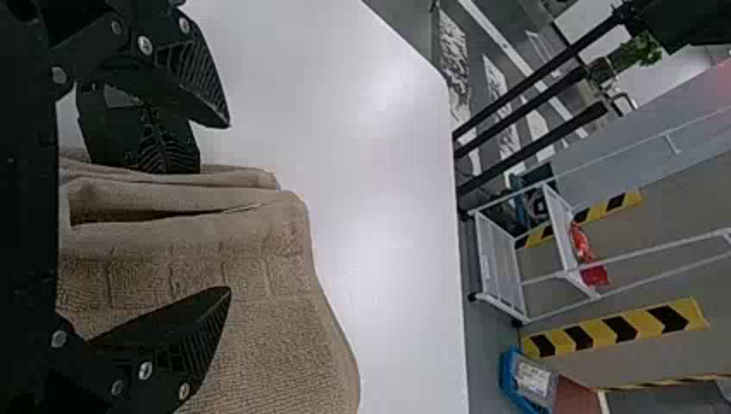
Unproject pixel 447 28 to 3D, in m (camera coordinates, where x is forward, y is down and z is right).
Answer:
(3.566, -1.693, 0.730)

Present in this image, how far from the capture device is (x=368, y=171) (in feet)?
1.443

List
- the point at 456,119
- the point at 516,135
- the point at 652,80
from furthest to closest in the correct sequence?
the point at 652,80 > the point at 516,135 > the point at 456,119

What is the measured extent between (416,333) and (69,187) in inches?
11.85

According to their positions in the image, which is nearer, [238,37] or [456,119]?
[238,37]

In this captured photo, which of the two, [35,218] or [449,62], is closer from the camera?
[35,218]

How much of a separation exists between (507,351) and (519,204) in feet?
3.494

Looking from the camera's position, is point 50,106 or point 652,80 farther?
point 652,80

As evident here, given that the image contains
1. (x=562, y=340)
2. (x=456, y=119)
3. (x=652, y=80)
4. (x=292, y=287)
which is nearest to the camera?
(x=292, y=287)

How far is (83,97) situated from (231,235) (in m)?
0.111

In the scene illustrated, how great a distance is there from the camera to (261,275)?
0.819 feet

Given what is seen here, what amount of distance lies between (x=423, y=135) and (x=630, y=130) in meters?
2.105

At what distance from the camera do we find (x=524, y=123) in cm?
402.6

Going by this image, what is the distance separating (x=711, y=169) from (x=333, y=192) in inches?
82.46

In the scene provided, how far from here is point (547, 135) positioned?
1933 mm

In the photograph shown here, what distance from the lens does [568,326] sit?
1.854m

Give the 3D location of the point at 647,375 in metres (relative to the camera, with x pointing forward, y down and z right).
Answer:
(1.997, 0.915, 1.488)

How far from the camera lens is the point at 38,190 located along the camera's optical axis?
0.099 metres

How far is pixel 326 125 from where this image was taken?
0.428 meters

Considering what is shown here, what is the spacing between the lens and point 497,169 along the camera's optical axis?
6.940 ft

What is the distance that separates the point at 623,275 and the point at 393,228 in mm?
1793

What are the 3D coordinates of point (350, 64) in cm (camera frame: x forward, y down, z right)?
(51.6, -19.4, -2.8)

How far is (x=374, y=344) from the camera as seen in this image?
1.092ft
